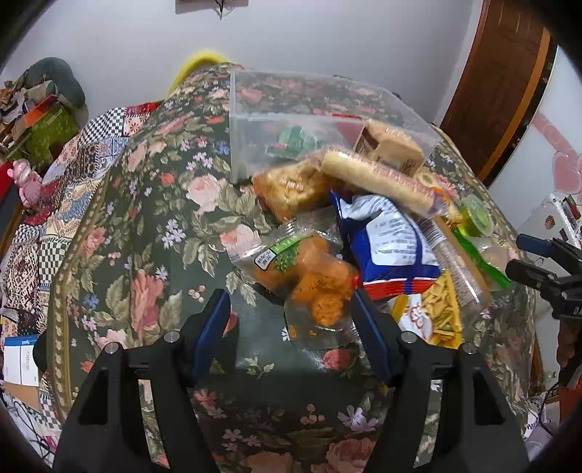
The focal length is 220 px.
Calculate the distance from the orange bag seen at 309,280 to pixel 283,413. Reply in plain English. The segment joining the orange bag seen at 309,280 and pixel 283,413 has a length of 0.089 meters.
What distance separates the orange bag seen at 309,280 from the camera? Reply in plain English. The picture puts the orange bag seen at 309,280 at a depth of 0.129 meters.
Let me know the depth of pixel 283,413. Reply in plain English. Seen from the camera, pixel 283,413 lies at a depth of 0.107 meters.
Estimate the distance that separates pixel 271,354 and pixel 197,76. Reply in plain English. The actual distance between pixel 271,354 and pixel 197,76 is close to 0.613 meters.
